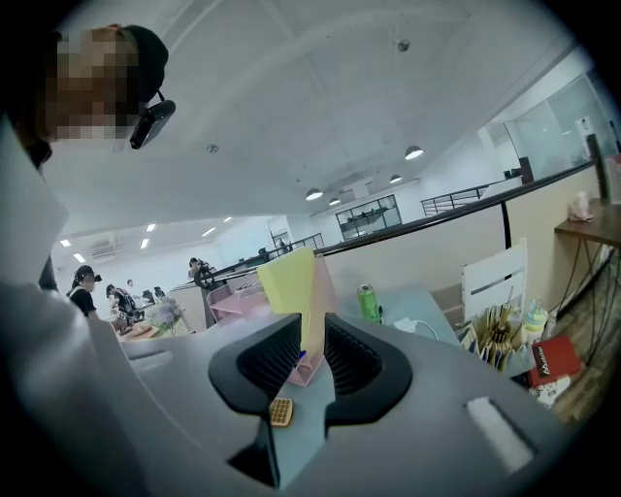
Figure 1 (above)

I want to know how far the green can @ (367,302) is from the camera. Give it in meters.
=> 0.44
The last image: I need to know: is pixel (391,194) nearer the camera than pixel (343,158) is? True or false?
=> false
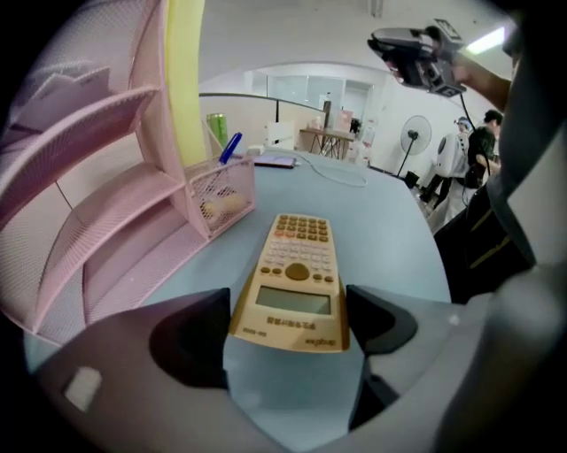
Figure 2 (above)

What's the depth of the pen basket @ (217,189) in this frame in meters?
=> 0.13
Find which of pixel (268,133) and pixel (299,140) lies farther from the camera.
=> pixel (299,140)
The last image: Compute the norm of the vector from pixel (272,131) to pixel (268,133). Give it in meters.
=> 0.04
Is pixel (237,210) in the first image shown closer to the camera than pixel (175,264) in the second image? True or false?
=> false
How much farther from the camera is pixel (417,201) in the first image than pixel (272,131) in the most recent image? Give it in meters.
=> 5.45
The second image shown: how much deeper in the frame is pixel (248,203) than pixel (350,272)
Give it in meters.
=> 0.05
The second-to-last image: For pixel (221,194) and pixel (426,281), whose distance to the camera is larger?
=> pixel (221,194)
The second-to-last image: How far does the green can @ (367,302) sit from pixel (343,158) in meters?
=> 5.51
